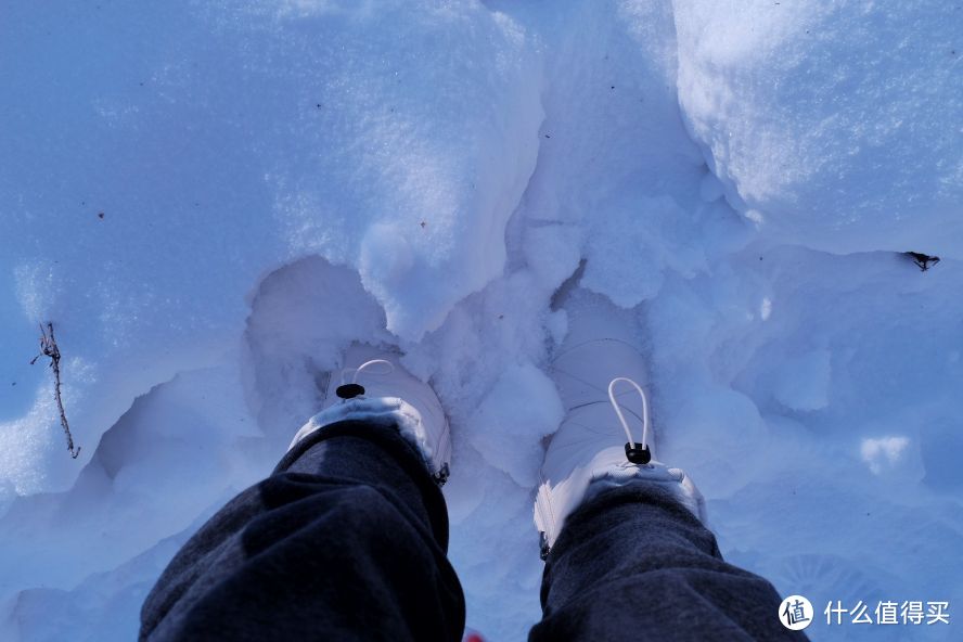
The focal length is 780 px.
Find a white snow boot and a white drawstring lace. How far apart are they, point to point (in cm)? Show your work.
White snow boot: pixel (600, 425), depth ≈ 71.8 cm
White drawstring lace: pixel (623, 416), depth ≈ 70.1 cm
Gap in the image plane ≈ 2.0 cm
Depth gap = 71.8 − 70.1 = 1.7 cm
Total distance = √(gap in the image plane² + depth gap²) = √(2.0² + 1.7²) = 2.6 cm
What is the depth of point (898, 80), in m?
0.58
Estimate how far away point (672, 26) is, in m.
0.69
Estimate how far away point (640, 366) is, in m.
0.74
